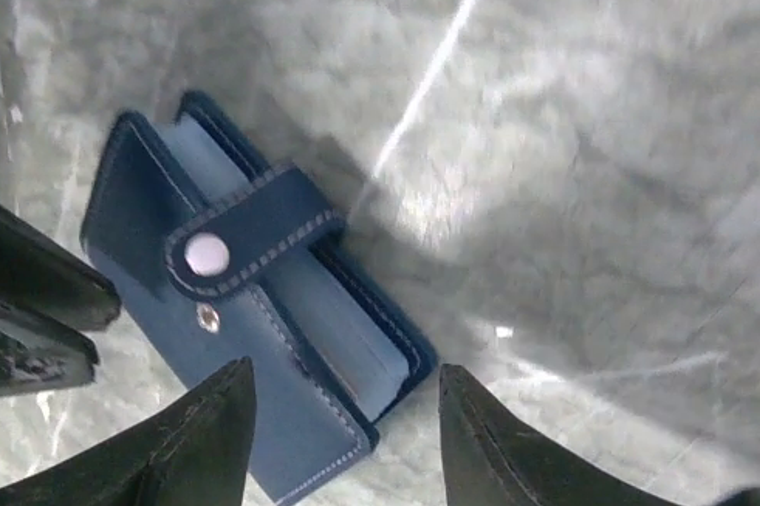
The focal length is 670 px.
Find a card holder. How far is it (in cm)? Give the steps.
Position in the image: (214, 226)
Edges: (121, 115), (373, 446)
Size in pixels = sqrt((373 - 121)^2 + (446 - 115)^2) = 416 px
Physical size ≈ 10.2 cm
Distance from the camera = focal length * physical size / size in pixels = 670 * 10.2 / 416 = 16.4 cm
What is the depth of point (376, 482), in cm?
20.3
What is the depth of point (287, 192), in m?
0.164
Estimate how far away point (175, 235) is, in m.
0.155
